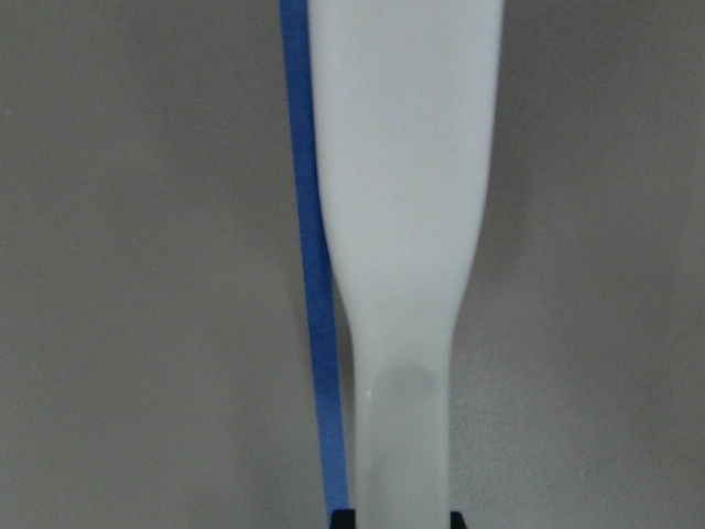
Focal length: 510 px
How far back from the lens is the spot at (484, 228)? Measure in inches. Somewhere near 6.8in.
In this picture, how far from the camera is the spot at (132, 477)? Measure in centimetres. Looks like 22.0cm.
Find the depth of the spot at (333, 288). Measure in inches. 7.2in or so.
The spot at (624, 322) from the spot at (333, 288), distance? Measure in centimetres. Estimated: 10.5cm.
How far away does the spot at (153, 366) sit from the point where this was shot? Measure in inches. Its depth is about 7.8in.
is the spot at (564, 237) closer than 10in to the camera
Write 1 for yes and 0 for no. 1
